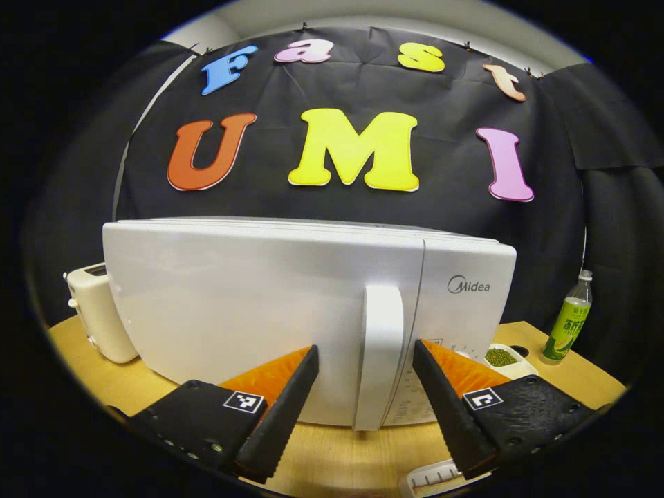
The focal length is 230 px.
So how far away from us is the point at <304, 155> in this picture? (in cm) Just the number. 53
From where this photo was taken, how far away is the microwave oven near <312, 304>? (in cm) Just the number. 12
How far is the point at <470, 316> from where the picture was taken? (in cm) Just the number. 12
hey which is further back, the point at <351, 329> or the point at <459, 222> point at <459, 222>
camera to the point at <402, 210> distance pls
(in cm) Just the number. 51
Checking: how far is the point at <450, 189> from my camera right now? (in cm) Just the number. 49
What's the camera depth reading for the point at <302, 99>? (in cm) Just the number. 52
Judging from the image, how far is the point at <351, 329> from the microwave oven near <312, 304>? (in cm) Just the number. 3
